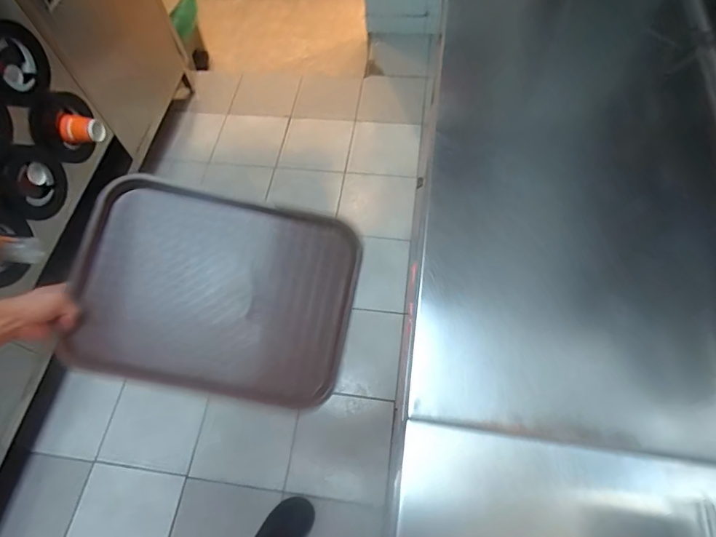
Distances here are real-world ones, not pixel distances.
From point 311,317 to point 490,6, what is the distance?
1030mm

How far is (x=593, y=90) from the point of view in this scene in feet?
3.831

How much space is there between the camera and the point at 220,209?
0.702 metres

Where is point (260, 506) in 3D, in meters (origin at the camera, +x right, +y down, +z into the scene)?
(-0.276, 0.669, 1.238)

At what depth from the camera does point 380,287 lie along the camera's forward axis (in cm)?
163.3

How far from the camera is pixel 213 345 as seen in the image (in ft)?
2.176

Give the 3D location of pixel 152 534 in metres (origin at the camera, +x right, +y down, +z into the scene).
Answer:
(-0.573, 0.741, 1.225)

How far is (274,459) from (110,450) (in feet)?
1.624

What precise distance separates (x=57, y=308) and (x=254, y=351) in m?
0.275

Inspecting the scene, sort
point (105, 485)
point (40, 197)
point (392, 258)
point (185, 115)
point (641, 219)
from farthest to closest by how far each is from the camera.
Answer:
point (185, 115) > point (392, 258) > point (105, 485) > point (40, 197) > point (641, 219)

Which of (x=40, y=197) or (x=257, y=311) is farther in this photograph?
(x=40, y=197)

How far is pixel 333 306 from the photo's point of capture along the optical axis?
2.228ft

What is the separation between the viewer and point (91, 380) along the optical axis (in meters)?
1.328

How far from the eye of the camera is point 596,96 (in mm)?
1159

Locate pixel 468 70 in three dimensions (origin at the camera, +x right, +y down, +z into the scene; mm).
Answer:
(331, -589, 1310)

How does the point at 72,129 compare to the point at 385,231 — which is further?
the point at 385,231

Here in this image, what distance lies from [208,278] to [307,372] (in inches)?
8.33

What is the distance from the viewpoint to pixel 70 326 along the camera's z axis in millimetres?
626

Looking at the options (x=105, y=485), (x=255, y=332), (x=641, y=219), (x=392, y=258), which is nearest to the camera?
(x=255, y=332)

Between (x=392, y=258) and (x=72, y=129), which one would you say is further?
(x=392, y=258)

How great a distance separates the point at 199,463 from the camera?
129.1 cm

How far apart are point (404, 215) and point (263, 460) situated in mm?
926

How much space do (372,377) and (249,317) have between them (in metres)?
0.783
